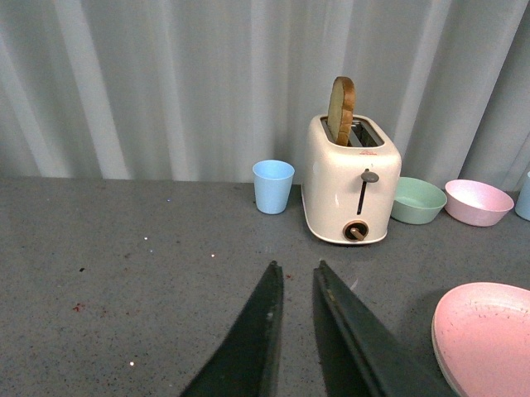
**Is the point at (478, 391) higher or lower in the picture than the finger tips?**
Lower.

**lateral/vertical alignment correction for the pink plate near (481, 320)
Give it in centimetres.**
Right: 26.8 centimetres, down: 26.8 centimetres.

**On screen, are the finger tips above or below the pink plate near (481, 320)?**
Above.

